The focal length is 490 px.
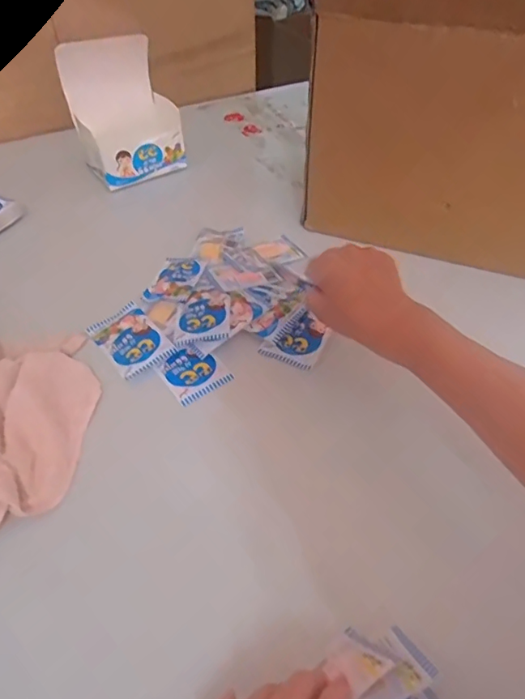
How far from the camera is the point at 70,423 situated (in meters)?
0.47

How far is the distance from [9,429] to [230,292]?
0.28 m

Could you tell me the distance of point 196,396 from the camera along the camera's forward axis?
0.50 metres

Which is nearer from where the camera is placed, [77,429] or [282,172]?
[77,429]

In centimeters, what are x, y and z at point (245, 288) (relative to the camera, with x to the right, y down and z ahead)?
(-2.1, -7.4, 59.6)

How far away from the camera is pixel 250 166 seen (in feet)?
2.74

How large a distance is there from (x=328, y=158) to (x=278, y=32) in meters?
1.13

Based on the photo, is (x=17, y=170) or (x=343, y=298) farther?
(x=17, y=170)

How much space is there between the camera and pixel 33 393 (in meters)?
0.49

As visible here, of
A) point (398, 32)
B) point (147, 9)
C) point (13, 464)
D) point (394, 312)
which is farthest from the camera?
point (147, 9)

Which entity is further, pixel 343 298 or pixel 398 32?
pixel 398 32

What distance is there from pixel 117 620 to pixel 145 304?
33.1cm

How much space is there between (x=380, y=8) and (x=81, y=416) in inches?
19.25

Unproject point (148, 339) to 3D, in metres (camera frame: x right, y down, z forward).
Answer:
(-0.125, -0.011, 0.537)

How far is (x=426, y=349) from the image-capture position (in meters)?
0.37

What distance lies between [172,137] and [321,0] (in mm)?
346

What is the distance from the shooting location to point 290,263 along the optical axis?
0.64 m

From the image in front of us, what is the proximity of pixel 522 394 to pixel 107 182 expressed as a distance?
0.65 m

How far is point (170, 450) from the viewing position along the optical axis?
0.47 meters

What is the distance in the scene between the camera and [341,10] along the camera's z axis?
1.594 ft

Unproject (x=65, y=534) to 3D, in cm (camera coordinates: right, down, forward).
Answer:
(-17.0, 16.0, 41.9)

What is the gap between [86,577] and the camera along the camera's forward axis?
1.355 ft

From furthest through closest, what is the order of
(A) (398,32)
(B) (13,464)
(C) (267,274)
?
(C) (267,274) > (A) (398,32) > (B) (13,464)
